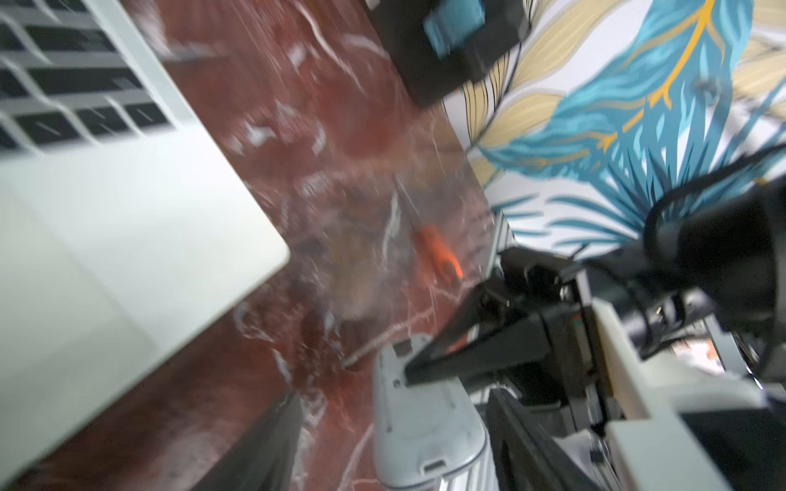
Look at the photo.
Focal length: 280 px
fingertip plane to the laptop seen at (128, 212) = 6.1cm
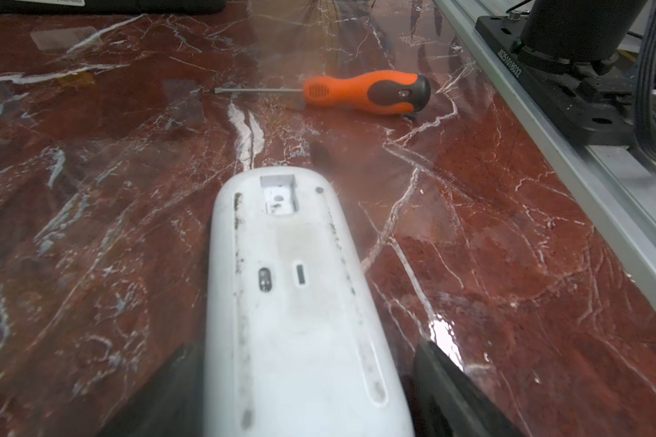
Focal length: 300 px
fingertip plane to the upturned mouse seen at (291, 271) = 1.3cm
